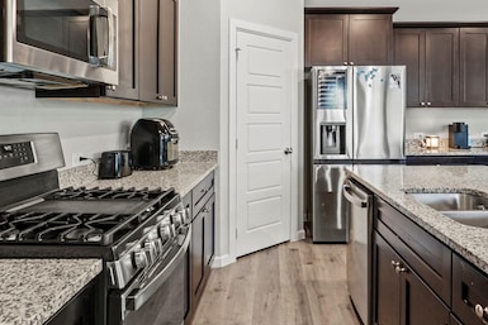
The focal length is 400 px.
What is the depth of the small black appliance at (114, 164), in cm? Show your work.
Edges: (97, 164), (131, 164)
Actual size ≈ 20.5 cm
Apparent size = 131 - 97 = 34 px
Depth = focal length × actual size / apparent size = 400 × 20.5 / 34 = 241.2 cm
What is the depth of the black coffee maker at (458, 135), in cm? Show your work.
Edges: (458, 121), (458, 149)
Actual size ≈ 33.0 cm
Apparent size = 149 - 121 = 28 px
Depth = focal length × actual size / apparent size = 400 × 33.0 / 28 = 471.4 cm
